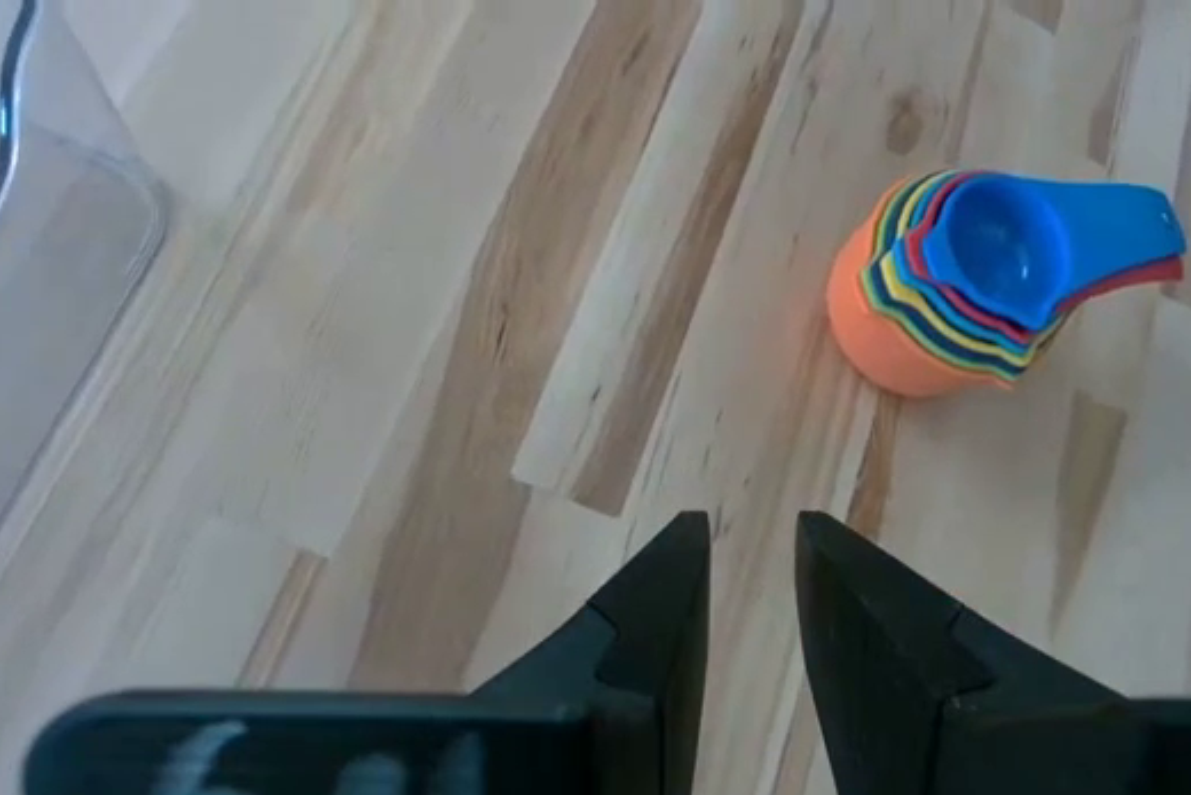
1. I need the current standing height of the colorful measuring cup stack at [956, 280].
I'd say 7.4 cm.
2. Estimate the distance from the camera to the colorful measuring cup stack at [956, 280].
Looks like 25.4 cm.
